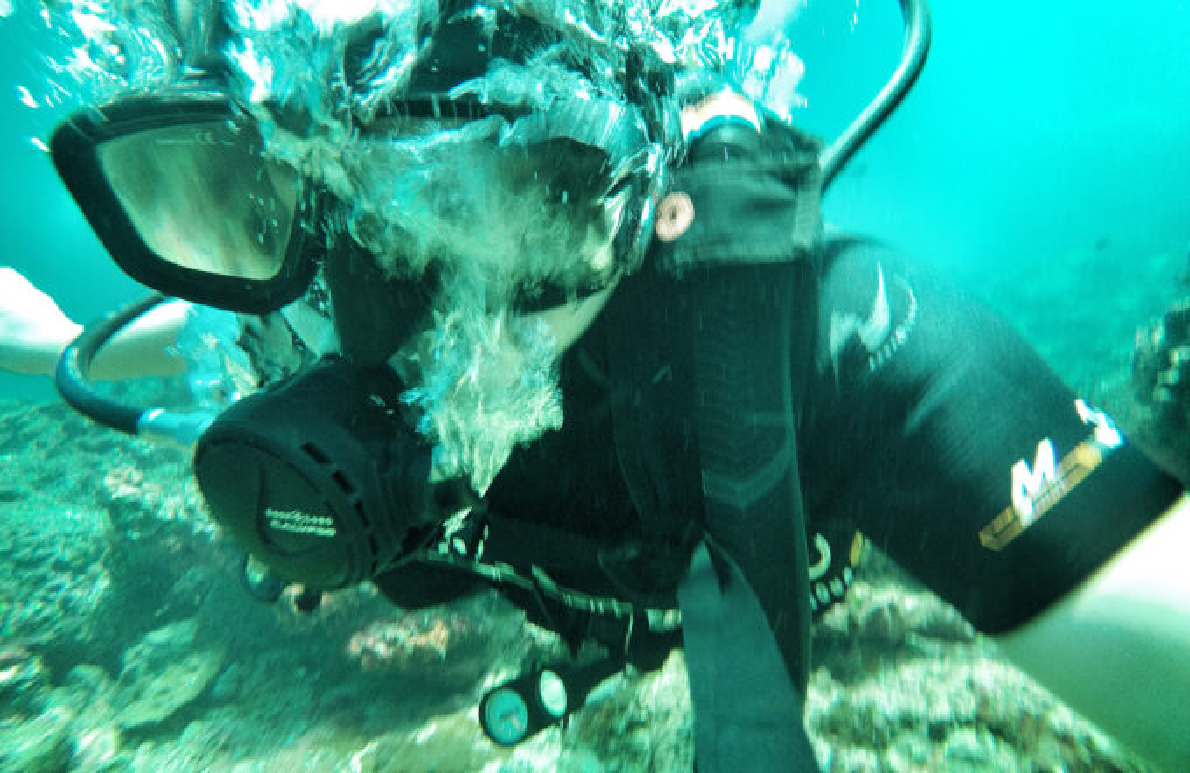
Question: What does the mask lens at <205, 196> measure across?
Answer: 6.2cm

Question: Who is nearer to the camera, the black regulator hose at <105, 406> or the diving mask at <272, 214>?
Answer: the diving mask

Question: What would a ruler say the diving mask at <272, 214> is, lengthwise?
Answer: 15.8cm

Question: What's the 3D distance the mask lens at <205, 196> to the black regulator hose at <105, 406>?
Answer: 11.3cm

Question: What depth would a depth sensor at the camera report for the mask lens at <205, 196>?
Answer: 21.0cm

